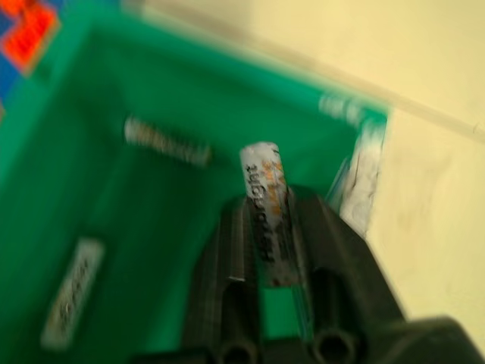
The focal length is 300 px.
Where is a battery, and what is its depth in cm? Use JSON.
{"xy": [267, 189], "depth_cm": 9.7}
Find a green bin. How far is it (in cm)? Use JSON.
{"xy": [122, 189], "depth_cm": 16.1}
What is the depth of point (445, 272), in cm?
20.0
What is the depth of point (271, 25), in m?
0.20
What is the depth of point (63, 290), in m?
0.14
